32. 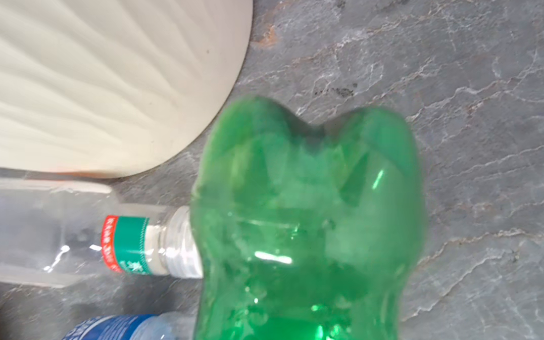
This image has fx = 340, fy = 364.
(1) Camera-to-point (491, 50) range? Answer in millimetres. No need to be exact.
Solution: It's roughly 206mm from the lens.
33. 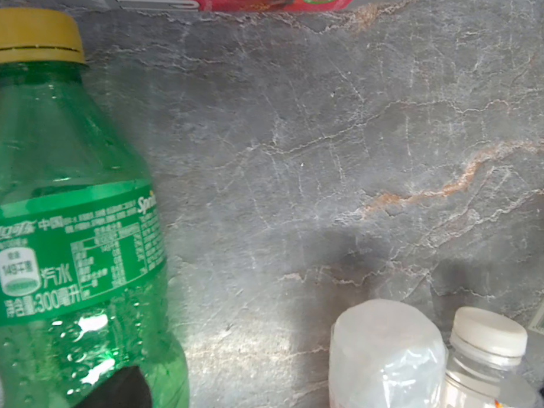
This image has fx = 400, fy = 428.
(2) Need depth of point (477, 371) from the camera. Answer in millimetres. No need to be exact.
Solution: Close to 212mm.
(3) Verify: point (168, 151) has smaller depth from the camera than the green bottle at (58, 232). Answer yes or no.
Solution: No.
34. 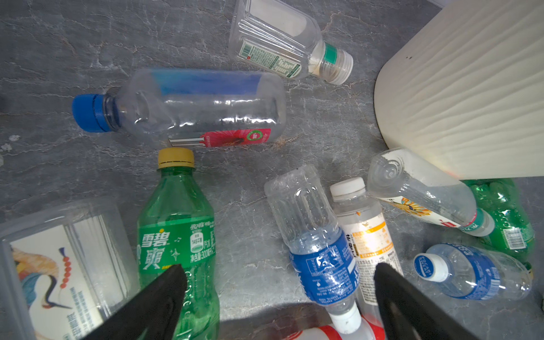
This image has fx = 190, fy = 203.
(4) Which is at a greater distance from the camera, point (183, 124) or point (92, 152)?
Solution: The farther one is point (92, 152).
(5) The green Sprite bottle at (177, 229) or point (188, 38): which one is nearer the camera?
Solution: The green Sprite bottle at (177, 229) is closer.
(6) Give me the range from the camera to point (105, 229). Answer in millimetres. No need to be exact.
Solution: Maybe 145mm.
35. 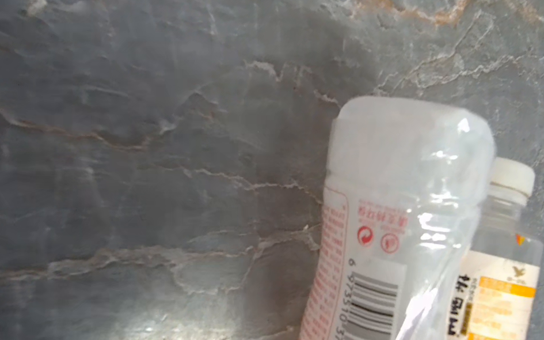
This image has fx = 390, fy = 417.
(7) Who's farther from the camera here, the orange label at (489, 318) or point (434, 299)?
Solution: The orange label at (489, 318) is the farther one.
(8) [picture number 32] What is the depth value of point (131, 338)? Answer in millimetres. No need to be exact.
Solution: I'd estimate 182mm.
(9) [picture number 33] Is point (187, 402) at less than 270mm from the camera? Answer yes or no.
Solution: Yes.
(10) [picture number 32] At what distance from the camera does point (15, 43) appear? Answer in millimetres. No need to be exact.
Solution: Approximately 119mm.
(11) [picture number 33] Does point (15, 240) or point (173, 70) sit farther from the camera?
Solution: point (173, 70)
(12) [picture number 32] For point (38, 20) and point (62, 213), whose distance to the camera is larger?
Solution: My answer is point (62, 213).
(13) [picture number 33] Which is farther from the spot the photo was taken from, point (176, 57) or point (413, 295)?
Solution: Point (413, 295) is farther.
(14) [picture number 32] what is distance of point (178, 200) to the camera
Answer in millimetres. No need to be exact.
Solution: The depth is 245mm.
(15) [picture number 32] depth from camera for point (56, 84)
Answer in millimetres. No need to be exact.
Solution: About 140mm.
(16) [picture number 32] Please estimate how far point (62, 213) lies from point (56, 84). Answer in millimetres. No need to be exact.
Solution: approx 91mm
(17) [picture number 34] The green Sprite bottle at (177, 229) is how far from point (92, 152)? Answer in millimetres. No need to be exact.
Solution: The distance is about 129mm.
